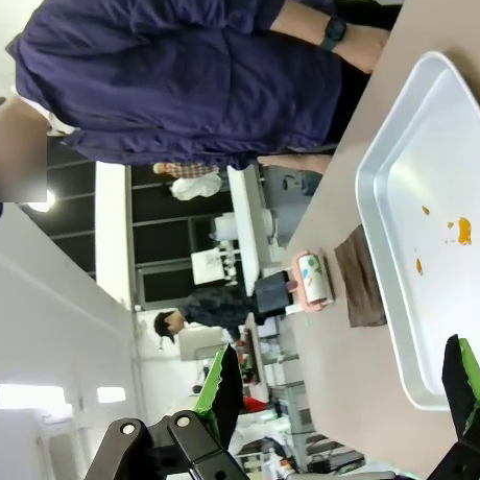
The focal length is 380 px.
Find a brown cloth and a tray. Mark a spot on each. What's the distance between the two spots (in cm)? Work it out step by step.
Brown cloth: at (353, 258), depth ≈ 65.1 cm
Tray: at (434, 169), depth ≈ 39.9 cm
Difference across the image ≈ 11.8 cm
Depth difference = 65.1 - 39.9 = 25.2 cm
Total distance = √(difference across the image² + depth difference²) = √(11.8² + 25.2²) = 27.8 cm
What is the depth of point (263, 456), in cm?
279.6
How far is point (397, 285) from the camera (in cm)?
51.6
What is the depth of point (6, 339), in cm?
209.7
